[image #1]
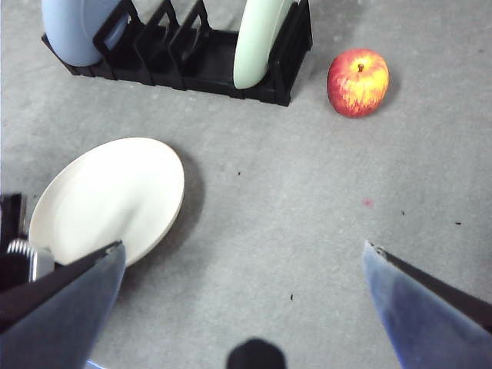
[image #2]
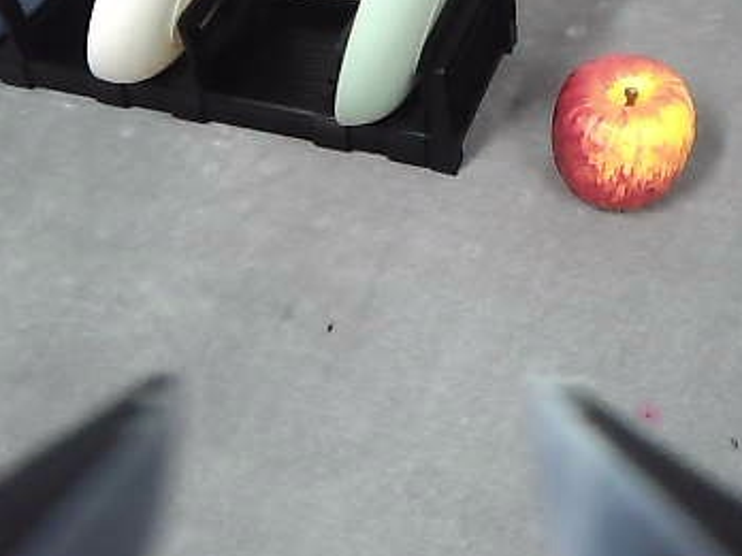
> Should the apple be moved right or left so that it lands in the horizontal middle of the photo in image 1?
left
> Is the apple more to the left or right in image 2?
right
